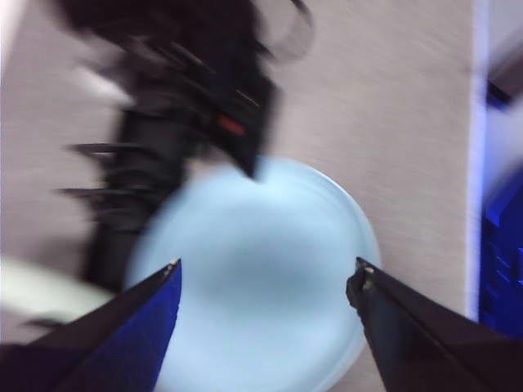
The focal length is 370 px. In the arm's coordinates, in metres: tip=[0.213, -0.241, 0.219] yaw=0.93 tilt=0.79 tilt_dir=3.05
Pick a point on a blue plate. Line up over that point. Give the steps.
Blue plate: pixel (254, 277)
Where the gripper would land: (388, 293)
Error right in the image ≈ -0.105 m
Error up in the image ≈ 0.015 m
Image right, in the arm's axes = (cos(yaw), sin(yaw)) = (cos(0.93), sin(0.93)) = (0.598, 0.802)
Image up, in the arm's axes = (-sin(yaw), cos(yaw)) = (-0.802, 0.598)
Move = error right × image right + error up × image up = -0.105 × (0.598, 0.802) + 0.015 × (-0.802, 0.598) = (-0.075, -0.075) m
Goal = tip + move = (0.213, -0.241) + (-0.075, -0.075) = (0.138, -0.316) m
Distance to move = √((-0.075)² + (-0.075)²) = 0.106 m
Lined up to begin with (within 0.02 m)? 0.106 ≥ 0.02, so no
